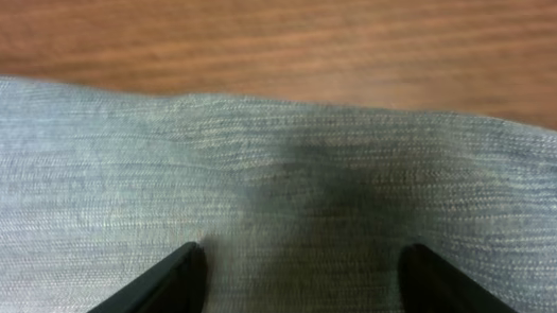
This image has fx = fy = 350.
What do the fingertips have to move, sideways, up/down and forward/back, to reach the denim at <112, 176>? Answer: left 0.062 m, up 0.013 m and forward 0.024 m
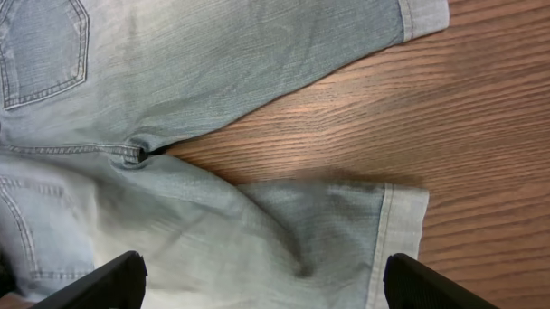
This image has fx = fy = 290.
What do the fingertips have to move, sideways, up/down and forward/back, to reach the denim? Answer: left 0.156 m, up 0.024 m and forward 0.237 m
